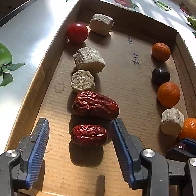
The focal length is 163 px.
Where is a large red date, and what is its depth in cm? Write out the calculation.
Pixel: (96, 104)
Endpoints: (73, 102), (118, 108)
Apparent size = sqrt((118 - 73)^2 + (108 - 102)^2) = 45 px
Actual size: about 4.3 cm
Depth = focal length * actual size / apparent size = 163 * 4.3 / 45 = 15.6 cm
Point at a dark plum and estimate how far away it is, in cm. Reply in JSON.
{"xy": [161, 76], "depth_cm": 19.9}
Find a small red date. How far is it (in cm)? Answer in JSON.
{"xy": [89, 135], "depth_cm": 13.2}
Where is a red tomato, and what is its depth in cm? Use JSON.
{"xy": [78, 32], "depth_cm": 21.3}
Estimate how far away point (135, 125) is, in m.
0.164
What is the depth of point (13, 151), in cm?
8.0
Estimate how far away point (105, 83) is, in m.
0.192
